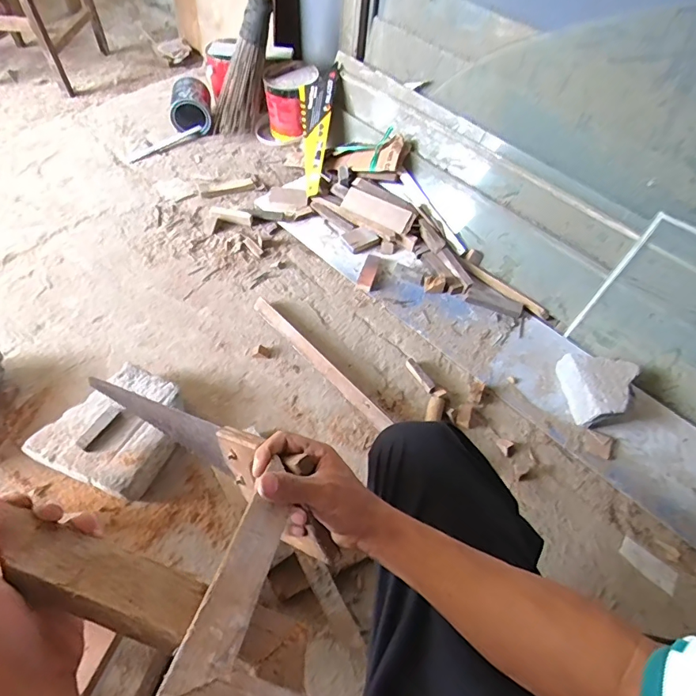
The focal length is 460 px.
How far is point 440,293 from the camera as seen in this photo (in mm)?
1040

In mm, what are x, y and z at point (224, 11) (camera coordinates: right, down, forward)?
(-379, -1030, 1398)

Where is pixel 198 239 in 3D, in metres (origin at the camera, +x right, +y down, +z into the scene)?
(-0.357, -0.260, 1.094)

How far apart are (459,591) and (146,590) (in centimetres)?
25.1

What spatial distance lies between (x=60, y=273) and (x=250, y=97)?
0.688 metres

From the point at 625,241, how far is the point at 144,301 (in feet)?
3.364

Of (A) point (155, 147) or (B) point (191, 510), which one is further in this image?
(A) point (155, 147)

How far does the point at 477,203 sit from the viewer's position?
106.6 cm

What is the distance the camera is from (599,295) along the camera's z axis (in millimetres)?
981

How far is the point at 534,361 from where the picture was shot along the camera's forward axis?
0.973m

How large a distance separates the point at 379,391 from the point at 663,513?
0.541 meters

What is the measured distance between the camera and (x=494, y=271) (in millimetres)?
1085

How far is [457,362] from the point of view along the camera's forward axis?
37.07 inches

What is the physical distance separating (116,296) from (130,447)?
0.398 metres

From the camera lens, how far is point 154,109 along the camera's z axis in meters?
1.361

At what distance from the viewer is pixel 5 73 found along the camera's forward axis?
1538 mm

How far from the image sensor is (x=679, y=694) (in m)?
0.303

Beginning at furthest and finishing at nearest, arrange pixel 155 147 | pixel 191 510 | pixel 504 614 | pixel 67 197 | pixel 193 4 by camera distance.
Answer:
pixel 193 4 > pixel 155 147 > pixel 67 197 > pixel 191 510 > pixel 504 614

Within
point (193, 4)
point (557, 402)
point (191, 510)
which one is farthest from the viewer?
point (193, 4)

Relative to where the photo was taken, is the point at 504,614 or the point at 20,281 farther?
the point at 20,281

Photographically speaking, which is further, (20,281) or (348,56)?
(348,56)

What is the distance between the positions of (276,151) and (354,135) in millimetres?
229

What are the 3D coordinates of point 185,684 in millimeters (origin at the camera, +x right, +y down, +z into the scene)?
(-87, 180, 245)
